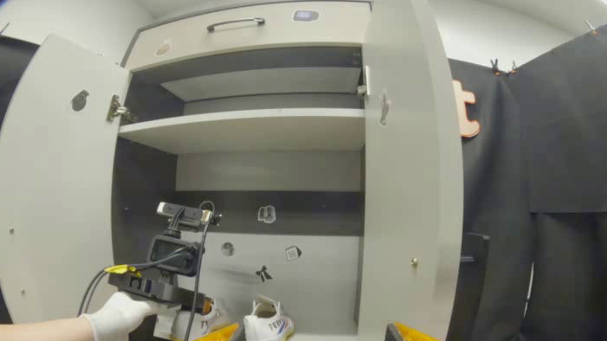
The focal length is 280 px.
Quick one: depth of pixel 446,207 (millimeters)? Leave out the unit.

144

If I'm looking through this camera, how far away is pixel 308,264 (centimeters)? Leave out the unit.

65.9

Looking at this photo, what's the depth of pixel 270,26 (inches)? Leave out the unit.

18.4

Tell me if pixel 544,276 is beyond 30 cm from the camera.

Yep.

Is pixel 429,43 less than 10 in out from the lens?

Yep.

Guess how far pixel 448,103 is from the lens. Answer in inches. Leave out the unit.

6.1

